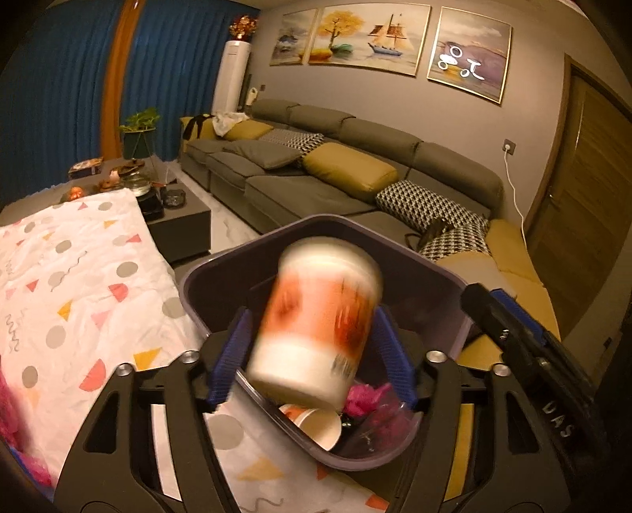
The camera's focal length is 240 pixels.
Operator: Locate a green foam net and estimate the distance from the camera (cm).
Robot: I can't see the green foam net here.
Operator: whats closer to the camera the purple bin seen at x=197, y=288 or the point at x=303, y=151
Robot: Should be the purple bin seen at x=197, y=288.
